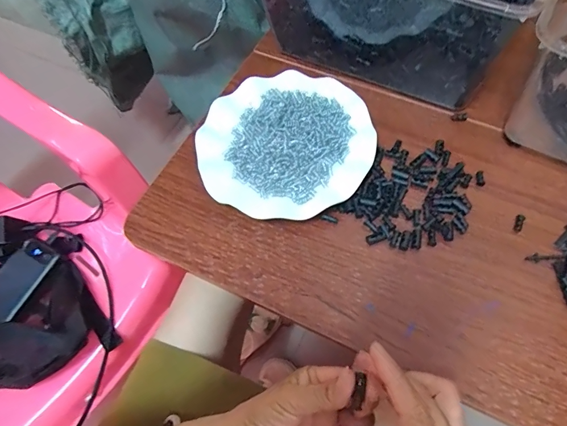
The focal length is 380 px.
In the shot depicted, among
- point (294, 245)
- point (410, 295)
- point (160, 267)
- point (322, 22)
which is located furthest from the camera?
point (160, 267)

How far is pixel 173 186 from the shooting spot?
0.418 m

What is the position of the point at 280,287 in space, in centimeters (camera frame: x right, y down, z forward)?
(-0.2, 7.0, 35.8)

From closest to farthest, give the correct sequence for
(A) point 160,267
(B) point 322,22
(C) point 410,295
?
(C) point 410,295, (B) point 322,22, (A) point 160,267

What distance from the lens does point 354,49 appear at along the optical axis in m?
0.423

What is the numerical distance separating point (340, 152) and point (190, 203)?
0.541 feet

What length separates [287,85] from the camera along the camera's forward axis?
43.8cm

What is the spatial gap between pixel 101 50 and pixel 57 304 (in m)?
0.443

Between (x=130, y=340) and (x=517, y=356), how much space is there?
20.10 inches

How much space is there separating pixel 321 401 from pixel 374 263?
13.6 cm

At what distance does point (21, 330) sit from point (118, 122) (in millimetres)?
680

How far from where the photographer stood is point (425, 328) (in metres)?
0.325

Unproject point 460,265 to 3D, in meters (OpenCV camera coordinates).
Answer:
(0.167, 0.050, 0.345)

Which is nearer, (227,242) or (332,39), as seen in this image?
(227,242)

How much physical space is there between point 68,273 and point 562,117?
712mm

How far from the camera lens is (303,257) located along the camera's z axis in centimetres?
36.9

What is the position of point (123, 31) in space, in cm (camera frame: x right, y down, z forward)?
(-28.3, -32.3, 71.1)

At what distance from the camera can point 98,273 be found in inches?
24.69

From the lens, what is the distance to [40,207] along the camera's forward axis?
658 millimetres

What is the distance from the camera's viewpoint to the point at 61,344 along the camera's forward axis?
52.5 centimetres

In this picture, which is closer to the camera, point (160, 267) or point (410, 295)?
point (410, 295)

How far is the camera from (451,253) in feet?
1.151

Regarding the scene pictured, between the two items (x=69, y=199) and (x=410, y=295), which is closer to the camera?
(x=410, y=295)
